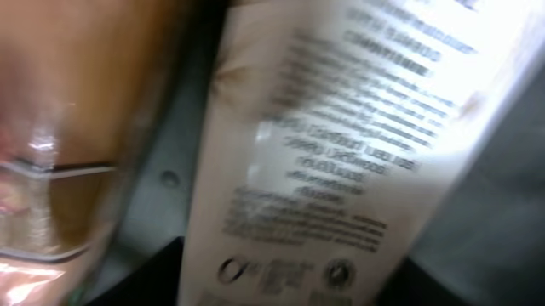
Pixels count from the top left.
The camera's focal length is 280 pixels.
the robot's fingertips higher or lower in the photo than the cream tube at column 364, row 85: Lower.
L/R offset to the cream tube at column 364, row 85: Right 0.7in.
